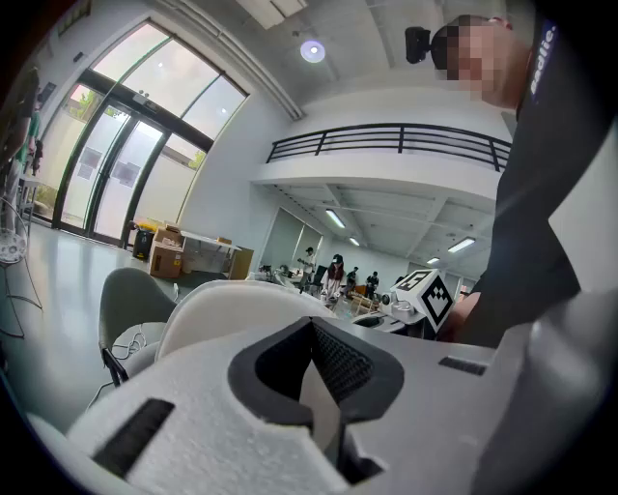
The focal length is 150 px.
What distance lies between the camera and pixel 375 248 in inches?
241.44

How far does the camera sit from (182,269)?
222.9 cm

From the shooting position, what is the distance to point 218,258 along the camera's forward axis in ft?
9.71

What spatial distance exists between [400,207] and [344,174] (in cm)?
155.2

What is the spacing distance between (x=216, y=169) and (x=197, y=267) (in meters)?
2.15

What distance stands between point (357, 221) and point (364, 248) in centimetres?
236.5

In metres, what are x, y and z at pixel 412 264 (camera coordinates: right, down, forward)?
(4.360, 0.760, 5.358)

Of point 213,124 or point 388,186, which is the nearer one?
point 388,186

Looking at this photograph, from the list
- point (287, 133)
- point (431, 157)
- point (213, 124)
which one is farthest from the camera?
point (287, 133)

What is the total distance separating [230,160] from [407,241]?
217.08 inches

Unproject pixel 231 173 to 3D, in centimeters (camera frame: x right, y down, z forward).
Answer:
(-181.6, -170.6, 297.4)

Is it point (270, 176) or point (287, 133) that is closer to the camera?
point (270, 176)

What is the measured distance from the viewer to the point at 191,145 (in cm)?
224.3

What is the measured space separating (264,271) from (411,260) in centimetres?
587.8

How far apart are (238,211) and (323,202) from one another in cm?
232.1

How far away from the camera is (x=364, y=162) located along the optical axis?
1918 mm

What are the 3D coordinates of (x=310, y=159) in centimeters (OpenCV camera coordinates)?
(2.8, -163.6, 249.3)

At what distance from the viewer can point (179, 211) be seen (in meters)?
2.44

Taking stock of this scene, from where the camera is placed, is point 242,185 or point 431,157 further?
point 242,185

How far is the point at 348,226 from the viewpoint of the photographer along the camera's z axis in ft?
16.02

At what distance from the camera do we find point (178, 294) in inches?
61.29

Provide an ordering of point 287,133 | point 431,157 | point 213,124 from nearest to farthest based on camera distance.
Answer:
point 431,157 < point 213,124 < point 287,133

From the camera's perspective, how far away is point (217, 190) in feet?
9.36
